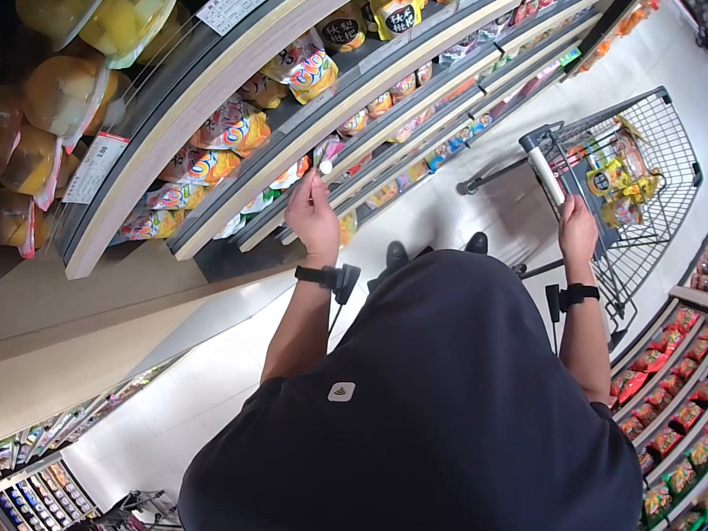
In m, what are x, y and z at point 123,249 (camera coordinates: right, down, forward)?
(-0.393, -0.025, 0.432)

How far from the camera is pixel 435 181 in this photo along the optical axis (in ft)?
4.67

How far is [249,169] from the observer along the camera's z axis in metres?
0.45

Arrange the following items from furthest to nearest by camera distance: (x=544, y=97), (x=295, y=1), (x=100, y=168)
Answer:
1. (x=544, y=97)
2. (x=100, y=168)
3. (x=295, y=1)

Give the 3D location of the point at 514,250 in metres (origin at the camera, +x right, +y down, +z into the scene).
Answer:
(0.787, -0.067, 1.386)

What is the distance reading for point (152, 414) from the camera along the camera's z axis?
1913mm

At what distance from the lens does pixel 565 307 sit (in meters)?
0.48

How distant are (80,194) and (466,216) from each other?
1.48 metres

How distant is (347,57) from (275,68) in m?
0.15

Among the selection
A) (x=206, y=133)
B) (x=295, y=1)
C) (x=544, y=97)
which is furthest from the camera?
(x=544, y=97)

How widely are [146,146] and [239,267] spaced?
87.8 centimetres

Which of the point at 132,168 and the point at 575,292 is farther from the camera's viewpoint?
the point at 575,292

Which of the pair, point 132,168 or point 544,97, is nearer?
point 132,168

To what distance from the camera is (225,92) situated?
0.23 metres

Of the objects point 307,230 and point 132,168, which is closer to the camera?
point 132,168

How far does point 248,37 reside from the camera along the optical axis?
191 millimetres

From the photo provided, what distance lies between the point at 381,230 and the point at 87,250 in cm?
133.8

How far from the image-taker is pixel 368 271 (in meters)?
1.52

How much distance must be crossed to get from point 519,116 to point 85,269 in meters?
1.64

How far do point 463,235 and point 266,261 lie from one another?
923mm

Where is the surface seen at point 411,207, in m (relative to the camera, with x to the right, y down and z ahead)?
(0.281, -0.276, 1.468)

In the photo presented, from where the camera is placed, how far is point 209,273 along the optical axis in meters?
0.83

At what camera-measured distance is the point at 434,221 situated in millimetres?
1470
